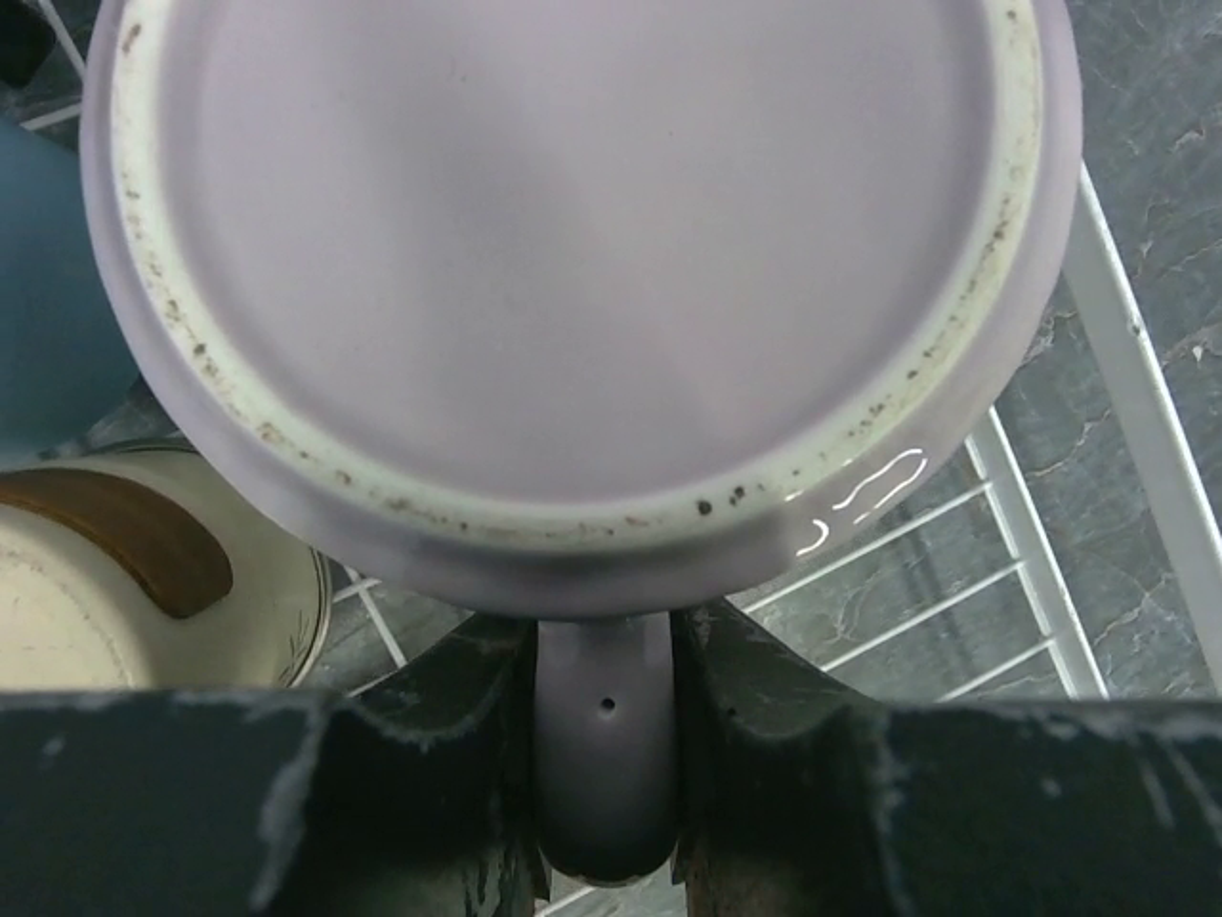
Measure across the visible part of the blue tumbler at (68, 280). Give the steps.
True size ≈ 6.4 cm
Edges: (68, 151), (68, 438)
Size in the image = 438 − 151 = 287 px
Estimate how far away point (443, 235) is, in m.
0.073
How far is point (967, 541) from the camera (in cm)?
26.5
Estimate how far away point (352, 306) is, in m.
0.072
